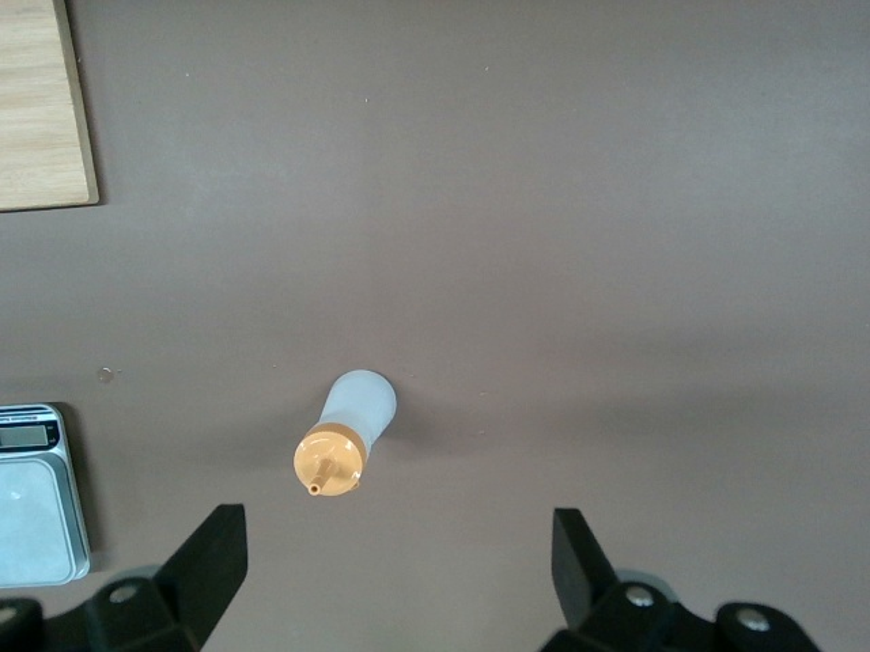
To be level with the bottle, the gripper must still advance 22.6 centimeters.
With respect to the fingers, the bottle is located on the left.
